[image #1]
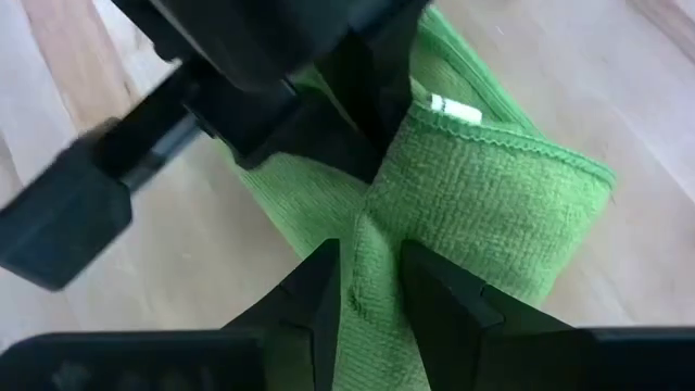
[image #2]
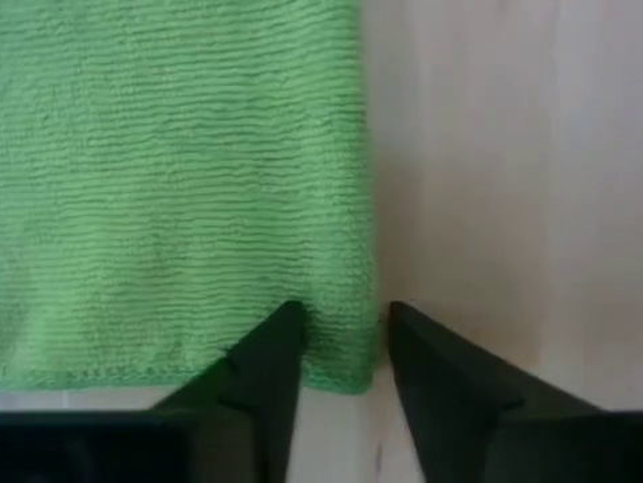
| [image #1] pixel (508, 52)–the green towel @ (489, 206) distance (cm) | 8.8 |
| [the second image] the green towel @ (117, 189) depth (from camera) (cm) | 10.7 |
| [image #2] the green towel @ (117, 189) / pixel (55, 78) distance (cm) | 3.2 |
